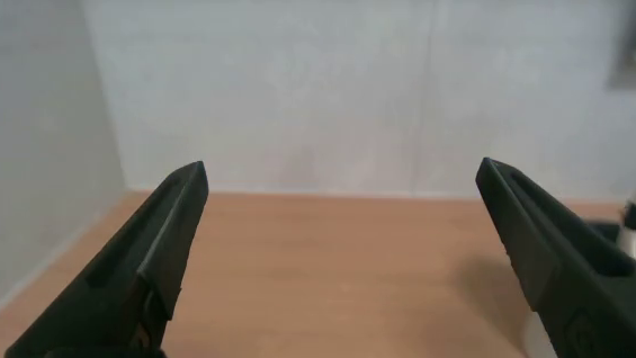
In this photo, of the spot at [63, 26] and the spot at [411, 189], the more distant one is the spot at [411, 189].
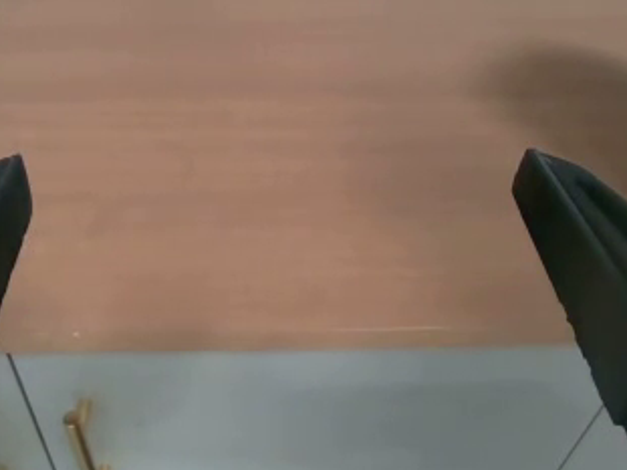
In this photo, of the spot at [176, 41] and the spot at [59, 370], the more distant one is the spot at [176, 41].
